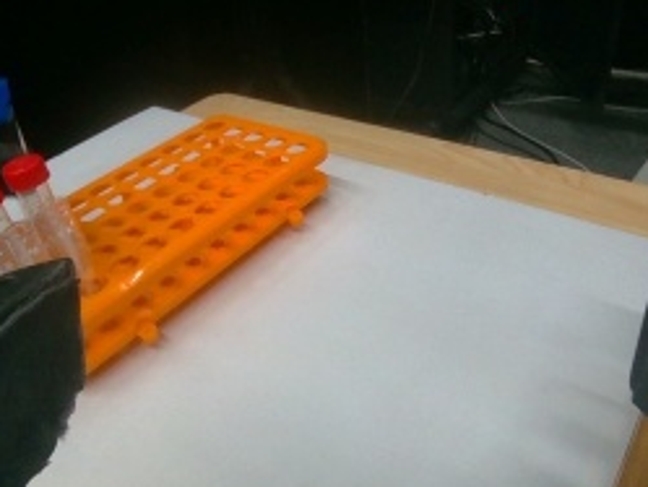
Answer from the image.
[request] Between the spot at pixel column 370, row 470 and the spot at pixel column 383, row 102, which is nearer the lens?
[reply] the spot at pixel column 370, row 470
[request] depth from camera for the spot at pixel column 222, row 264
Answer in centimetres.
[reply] 36cm
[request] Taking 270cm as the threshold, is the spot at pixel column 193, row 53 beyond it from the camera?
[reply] nope
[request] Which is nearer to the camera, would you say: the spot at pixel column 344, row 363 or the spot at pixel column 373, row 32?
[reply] the spot at pixel column 344, row 363
